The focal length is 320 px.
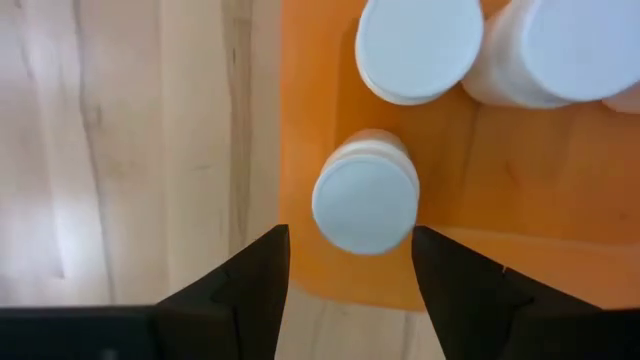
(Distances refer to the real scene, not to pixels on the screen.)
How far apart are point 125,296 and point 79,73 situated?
0.517ft

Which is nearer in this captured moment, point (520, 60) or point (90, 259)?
point (520, 60)

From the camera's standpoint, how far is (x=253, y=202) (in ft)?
0.652

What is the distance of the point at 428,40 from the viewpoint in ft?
0.305

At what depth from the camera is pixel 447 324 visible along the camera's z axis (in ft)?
0.269

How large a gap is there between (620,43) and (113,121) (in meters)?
0.241

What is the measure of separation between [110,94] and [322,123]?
0.134 meters

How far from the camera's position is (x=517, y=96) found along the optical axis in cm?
10.6

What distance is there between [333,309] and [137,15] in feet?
0.691

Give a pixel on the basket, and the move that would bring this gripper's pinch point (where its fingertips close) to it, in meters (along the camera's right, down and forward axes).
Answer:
[520, 200], offset (0.094, -0.010, 0.060)

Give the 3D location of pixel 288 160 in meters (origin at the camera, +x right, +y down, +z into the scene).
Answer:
(-0.020, -0.013, 0.188)

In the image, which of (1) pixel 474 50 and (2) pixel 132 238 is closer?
(1) pixel 474 50

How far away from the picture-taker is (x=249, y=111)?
0.184 m

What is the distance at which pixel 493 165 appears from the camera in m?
0.167

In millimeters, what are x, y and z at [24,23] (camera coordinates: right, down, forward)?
(-181, -97, 196)

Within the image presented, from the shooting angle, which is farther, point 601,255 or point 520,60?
point 601,255

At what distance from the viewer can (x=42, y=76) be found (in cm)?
20.3

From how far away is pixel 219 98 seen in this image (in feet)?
0.609
